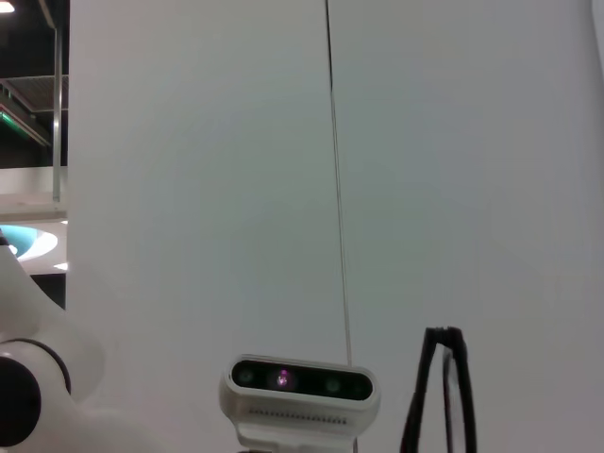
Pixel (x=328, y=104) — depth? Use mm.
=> 825 mm.
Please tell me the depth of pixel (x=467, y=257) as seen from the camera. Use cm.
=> 77.9 cm.
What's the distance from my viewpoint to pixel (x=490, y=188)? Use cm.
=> 78.9 cm.
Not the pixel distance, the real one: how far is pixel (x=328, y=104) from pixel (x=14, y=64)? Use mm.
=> 5510 mm.
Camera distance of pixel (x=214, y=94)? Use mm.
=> 843 mm.
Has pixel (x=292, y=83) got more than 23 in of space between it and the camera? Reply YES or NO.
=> YES.
